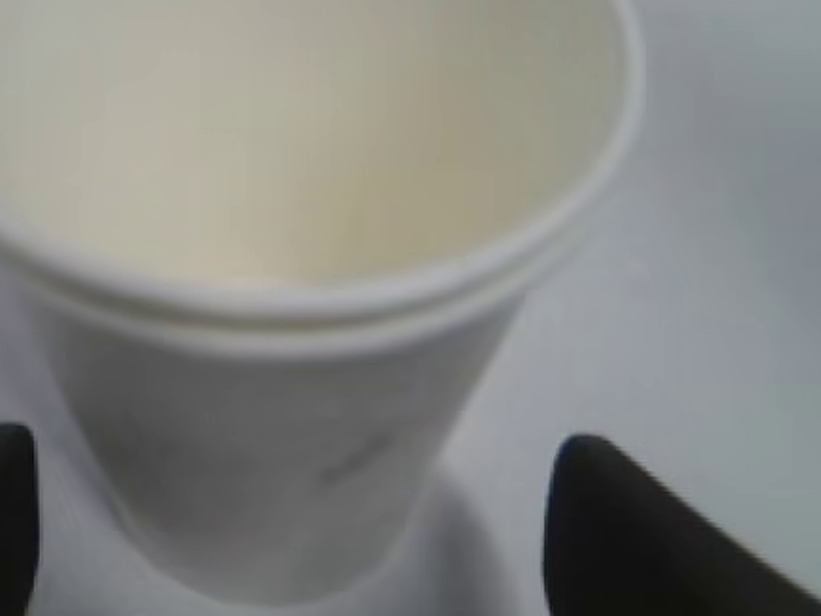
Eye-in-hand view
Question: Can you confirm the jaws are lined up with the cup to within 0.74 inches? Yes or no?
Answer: yes

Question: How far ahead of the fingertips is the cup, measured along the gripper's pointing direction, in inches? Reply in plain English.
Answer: Moving straight along its axis, the tool tip reaches the level of the cup after 1.9 inches.

